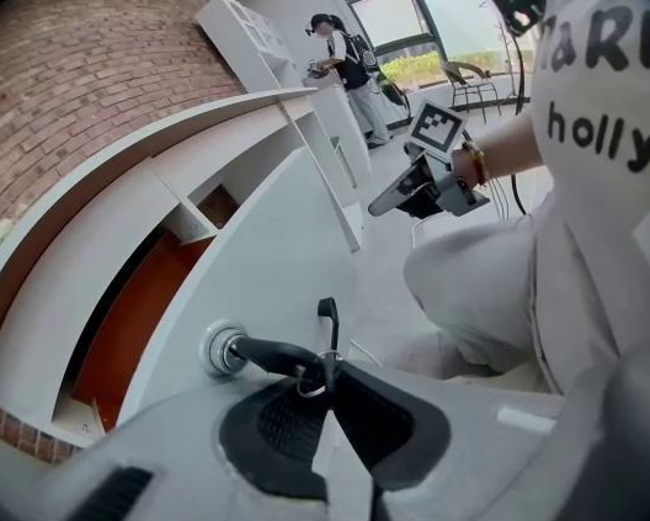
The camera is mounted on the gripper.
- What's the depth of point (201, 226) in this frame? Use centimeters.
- 24.6 centimeters
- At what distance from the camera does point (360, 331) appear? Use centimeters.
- 65.0 centimeters
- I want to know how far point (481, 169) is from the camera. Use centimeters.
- 20.0 centimeters
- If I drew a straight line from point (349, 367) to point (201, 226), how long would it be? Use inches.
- 10.7 inches
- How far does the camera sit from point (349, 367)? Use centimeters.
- 9.2 centimeters
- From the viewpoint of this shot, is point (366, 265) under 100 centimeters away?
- yes
